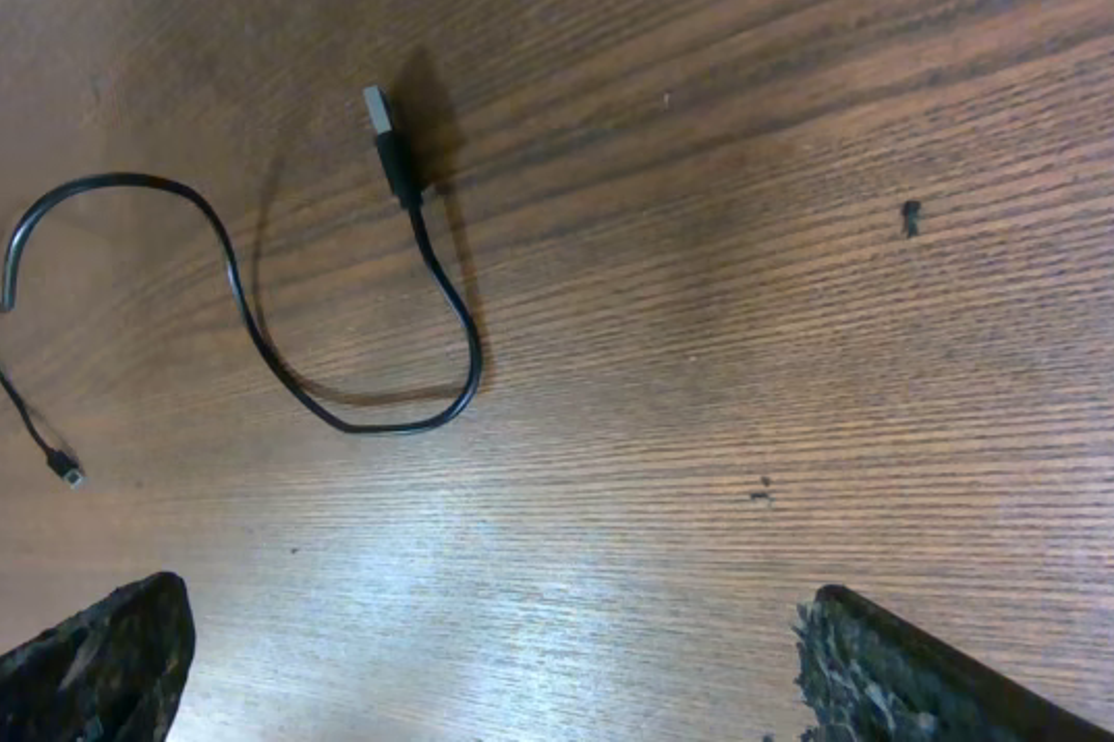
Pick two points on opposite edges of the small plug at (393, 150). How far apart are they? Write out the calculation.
True size ~ 3.6 cm
Opposite edges: (373, 88), (413, 208)
Apparent size = sqrt((413 - 373)**2 + (208 - 88)**2) = 126 px
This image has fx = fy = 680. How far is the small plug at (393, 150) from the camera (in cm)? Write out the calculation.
Depth = focal length * true size / apparent size = 680 * 3.6 / 126 = 19.4 cm
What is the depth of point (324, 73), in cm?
20.3
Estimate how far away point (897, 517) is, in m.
0.147
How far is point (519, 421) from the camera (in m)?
0.198
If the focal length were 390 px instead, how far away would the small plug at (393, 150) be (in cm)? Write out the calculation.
Depth = focal length * true size / apparent size = 390 * 3.6 / 126 = 11.1 cm
